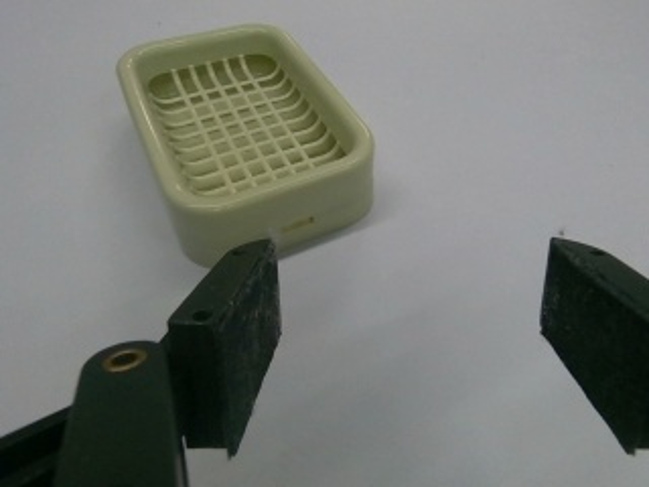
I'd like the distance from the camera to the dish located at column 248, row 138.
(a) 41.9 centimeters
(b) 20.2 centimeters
(b)
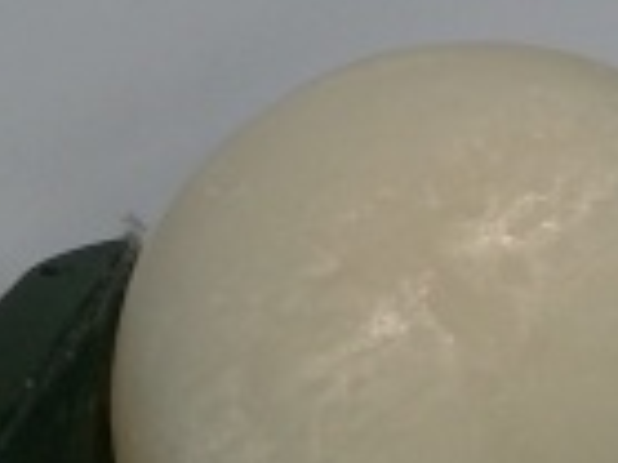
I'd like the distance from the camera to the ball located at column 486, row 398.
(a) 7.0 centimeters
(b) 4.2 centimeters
(a)
